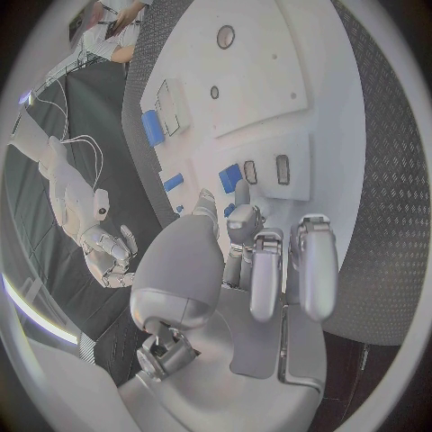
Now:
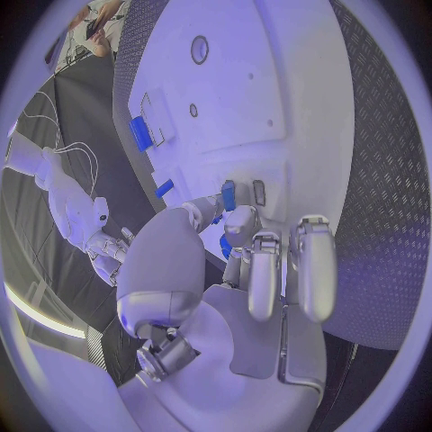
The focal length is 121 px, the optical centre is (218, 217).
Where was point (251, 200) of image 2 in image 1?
[272, 180]
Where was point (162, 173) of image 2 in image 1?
[170, 170]
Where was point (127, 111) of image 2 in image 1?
[138, 109]
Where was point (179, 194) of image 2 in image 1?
[188, 188]
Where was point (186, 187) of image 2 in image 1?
[197, 181]
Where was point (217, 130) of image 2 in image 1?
[239, 108]
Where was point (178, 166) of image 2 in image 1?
[190, 158]
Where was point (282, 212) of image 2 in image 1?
[306, 190]
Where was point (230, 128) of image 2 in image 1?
[253, 104]
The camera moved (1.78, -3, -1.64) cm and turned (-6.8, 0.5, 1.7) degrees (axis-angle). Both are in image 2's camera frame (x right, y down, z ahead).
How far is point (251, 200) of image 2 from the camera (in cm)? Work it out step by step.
Same point in image 1: (272, 180)
Lens distortion: too large to triangulate
Depth by eye ≈ 12.7 cm
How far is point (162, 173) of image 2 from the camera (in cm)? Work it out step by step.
Same point in image 1: (170, 170)
Lens distortion: too large to triangulate
Depth by eye ≈ 25.2 cm
